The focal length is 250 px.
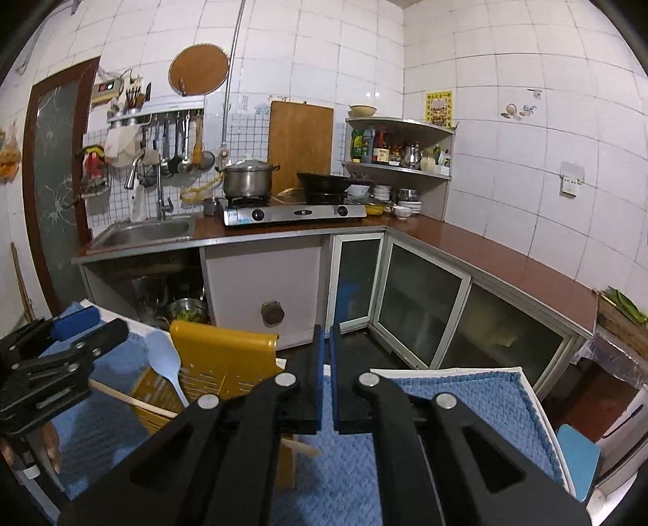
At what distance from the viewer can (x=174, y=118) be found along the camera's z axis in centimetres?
100.2

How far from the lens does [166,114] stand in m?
0.961

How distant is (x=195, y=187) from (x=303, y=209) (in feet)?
2.270

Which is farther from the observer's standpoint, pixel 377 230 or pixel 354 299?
pixel 354 299

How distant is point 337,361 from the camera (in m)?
0.092

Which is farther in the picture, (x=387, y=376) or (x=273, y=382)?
(x=387, y=376)

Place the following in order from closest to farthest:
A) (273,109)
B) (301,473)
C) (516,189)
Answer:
(301,473)
(516,189)
(273,109)

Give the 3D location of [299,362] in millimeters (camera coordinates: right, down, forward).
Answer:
(-10, 38, 92)

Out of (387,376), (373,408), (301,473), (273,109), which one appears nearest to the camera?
(373,408)

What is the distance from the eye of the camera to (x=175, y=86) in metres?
0.948

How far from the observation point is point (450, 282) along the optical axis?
96.0 cm

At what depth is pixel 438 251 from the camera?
0.988 metres

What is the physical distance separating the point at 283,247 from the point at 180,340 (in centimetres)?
94.2

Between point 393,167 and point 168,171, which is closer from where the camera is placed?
point 168,171

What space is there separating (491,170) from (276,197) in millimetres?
1285

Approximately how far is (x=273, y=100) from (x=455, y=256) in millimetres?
1332

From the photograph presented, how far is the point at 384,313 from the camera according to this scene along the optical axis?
1.409m

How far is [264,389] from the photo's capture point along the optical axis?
0.233 ft

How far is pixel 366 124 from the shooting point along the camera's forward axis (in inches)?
57.58

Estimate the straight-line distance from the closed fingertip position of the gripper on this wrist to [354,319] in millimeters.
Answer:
1386

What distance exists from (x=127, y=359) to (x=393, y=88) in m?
2.202

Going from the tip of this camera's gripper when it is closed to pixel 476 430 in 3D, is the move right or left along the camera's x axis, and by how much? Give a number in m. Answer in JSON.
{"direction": "right", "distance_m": 0.042}

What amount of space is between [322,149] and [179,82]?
3.389 ft

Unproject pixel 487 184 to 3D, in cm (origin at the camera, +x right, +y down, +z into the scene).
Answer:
(97.2, -48.8, 120.8)

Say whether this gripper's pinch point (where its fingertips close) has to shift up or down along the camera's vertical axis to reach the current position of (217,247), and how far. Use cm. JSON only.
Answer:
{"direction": "up", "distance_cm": 11.3}

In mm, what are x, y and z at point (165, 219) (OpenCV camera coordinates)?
(-855, -247, 1122)

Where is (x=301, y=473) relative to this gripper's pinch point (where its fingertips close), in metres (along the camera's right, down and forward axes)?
(-0.027, 0.203, 0.084)
